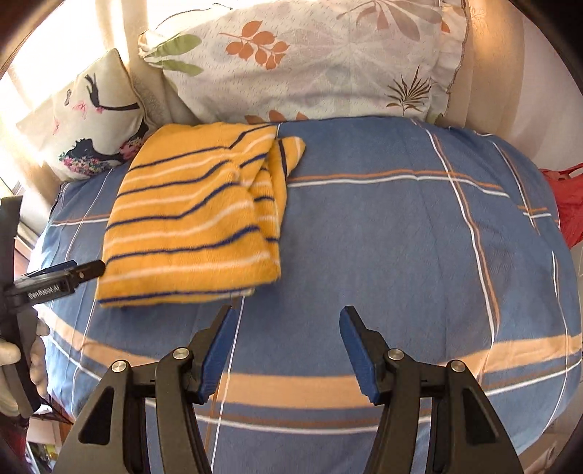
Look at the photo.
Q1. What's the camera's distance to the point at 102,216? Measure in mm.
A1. Depth: 298 millimeters.

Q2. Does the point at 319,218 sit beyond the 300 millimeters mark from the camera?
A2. No

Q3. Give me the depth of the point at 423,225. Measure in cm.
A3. I'd say 18.9 centimeters.

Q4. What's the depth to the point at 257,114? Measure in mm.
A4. Its depth is about 322 millimeters.

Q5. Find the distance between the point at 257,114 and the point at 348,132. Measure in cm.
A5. I'd say 15.6 centimeters.

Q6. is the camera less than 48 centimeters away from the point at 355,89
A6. Yes

